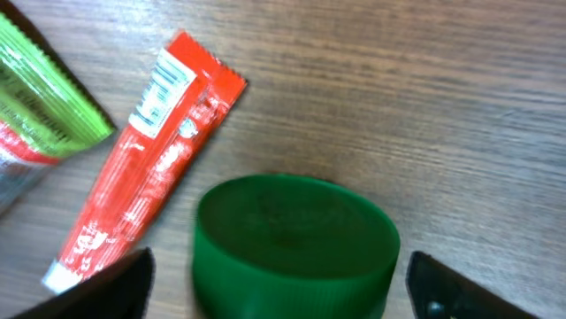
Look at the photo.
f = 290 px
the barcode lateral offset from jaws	Left: 4.3 centimetres.
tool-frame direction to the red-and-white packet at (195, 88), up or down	Up.
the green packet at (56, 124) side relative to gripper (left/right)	Left.
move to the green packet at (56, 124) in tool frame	Left: 9.5 centimetres, then up: 3.4 centimetres, then forward: 4.3 centimetres.
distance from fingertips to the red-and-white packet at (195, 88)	7.5 centimetres.
